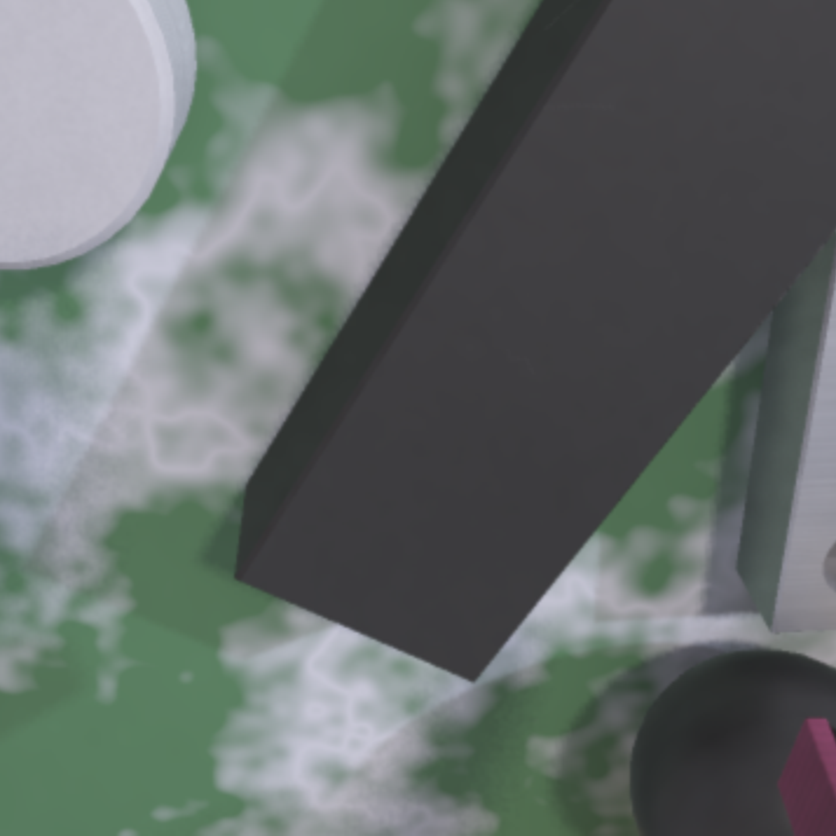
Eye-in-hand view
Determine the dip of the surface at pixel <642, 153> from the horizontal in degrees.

0°

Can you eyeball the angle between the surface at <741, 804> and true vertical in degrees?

40°

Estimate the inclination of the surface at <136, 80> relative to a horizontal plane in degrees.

0°

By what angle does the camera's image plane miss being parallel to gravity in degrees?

61°

